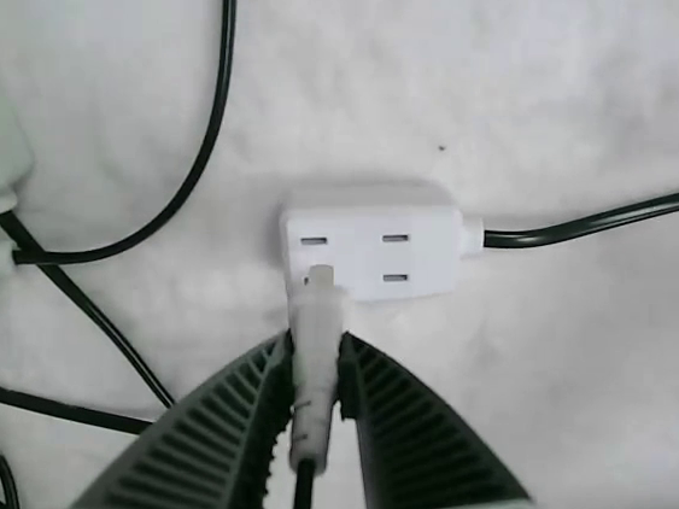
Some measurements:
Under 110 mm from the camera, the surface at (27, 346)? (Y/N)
N
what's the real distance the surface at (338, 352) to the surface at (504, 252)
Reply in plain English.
The estimated distance from the surface at (504, 252) to the surface at (338, 352) is 67 mm.
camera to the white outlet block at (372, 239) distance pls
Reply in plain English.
The depth of the white outlet block at (372, 239) is 152 mm.
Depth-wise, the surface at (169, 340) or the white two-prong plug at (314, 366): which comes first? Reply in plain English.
Of the surface at (169, 340) and the white two-prong plug at (314, 366), nearest the camera position is the white two-prong plug at (314, 366).
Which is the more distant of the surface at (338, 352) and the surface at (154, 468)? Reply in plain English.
Out of the surface at (338, 352) and the surface at (154, 468), the one further from the camera is the surface at (338, 352).
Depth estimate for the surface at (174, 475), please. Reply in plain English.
The picture puts the surface at (174, 475) at a depth of 84 mm.
